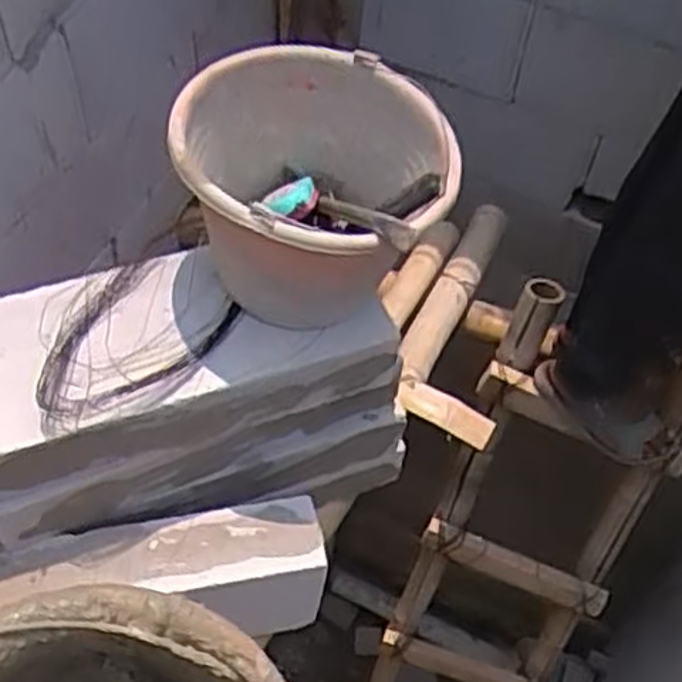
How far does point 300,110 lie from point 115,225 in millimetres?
647

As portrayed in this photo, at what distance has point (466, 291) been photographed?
5.568ft

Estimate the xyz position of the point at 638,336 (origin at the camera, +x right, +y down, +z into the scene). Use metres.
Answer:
(0.484, -0.002, 1.560)

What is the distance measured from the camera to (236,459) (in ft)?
3.861

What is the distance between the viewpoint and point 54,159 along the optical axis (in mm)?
1424

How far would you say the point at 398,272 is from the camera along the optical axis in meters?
1.744

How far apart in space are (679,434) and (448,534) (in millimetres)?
560

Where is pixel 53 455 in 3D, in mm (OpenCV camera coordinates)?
(-317, 127, 998)

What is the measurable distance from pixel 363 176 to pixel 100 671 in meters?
0.730

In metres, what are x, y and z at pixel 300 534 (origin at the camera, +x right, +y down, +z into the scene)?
(-0.051, 0.242, 1.132)

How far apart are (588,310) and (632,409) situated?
18.8 centimetres

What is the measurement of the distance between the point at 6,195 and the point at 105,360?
16.61 inches

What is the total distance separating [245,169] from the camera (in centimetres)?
119.0

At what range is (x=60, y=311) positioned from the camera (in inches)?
41.40

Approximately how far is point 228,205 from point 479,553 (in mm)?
1252

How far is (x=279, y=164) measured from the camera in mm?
1170

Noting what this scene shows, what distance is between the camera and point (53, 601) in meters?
0.449

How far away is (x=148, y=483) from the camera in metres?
1.129
